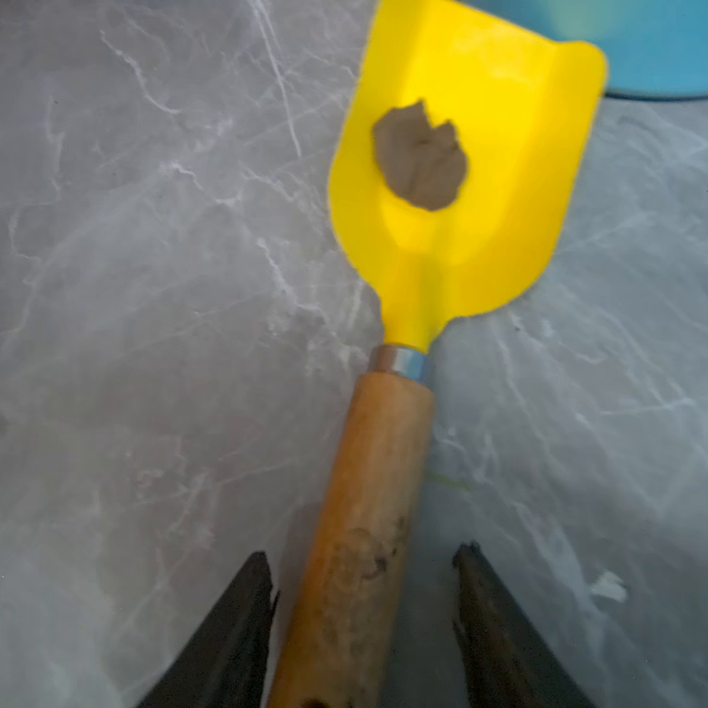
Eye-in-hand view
Query: Reading the photo row by row from the top, which of the hand trowel seen at 462,202 or the wooden handle seen at 376,478 would you reach first?
Result: The hand trowel.
Query: If the picture were mirrored top-to-bottom, would the wooden handle seen at 376,478 then sit nearer the top edge than the hand trowel seen at 462,202?
Result: Yes.
Query: Which vertical edge of the frame is the closest one to the hand trowel seen at 462,202, left or right?
Result: Right.
Query: Measuring x from the photo's centre, increasing to the right, is the hand trowel seen at 462,202's horizontal error positive or negative?
Result: Positive.
